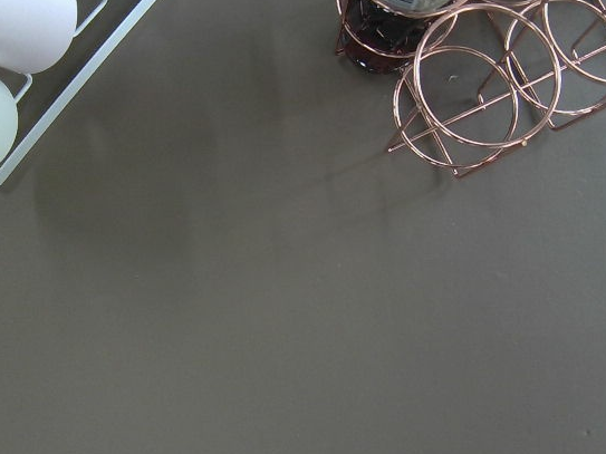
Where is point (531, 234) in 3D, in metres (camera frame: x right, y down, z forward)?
(0.182, 0.006, 0.414)

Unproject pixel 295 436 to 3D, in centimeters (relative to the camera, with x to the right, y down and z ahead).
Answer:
(-0.6, 15.9, 39.3)

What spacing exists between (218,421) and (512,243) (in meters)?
0.268

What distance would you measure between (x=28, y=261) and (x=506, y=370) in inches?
14.91

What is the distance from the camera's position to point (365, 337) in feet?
1.320

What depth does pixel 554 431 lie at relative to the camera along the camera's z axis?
1.313 feet

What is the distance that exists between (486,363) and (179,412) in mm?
239

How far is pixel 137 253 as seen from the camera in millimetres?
402

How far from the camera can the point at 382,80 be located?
0.422 metres

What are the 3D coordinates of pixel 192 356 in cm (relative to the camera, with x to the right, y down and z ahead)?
(-8.4, 9.9, 39.6)

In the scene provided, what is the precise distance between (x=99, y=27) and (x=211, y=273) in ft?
0.714

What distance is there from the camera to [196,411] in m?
0.392

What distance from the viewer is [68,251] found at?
40.0cm

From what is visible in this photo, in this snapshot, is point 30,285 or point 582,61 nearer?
point 30,285

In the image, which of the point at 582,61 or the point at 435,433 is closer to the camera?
the point at 435,433

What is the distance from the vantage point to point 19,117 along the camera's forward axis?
407 mm

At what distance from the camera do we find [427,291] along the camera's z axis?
0.407 metres

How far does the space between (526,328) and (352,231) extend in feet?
0.511

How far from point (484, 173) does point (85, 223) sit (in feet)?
1.044

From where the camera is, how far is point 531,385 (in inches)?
15.86

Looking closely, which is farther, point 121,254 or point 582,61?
point 582,61
